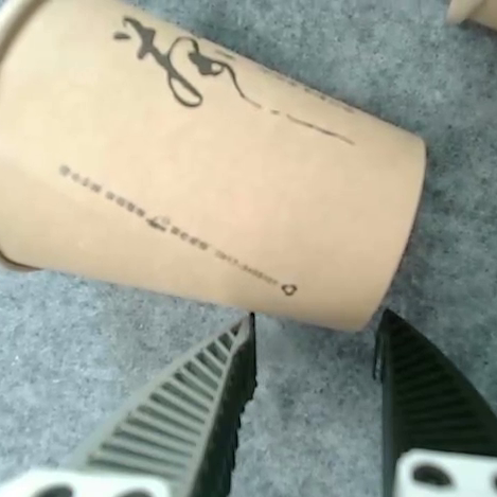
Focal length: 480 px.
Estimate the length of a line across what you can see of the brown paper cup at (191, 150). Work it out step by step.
Real size ≈ 5.4 cm
Opposite edges: (165, 293), (211, 44)
Apparent size = √((211 − 165)² + (293 − 44)²) = 253 px
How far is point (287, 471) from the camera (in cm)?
15.3
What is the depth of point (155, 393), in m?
0.095
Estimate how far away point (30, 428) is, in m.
0.161
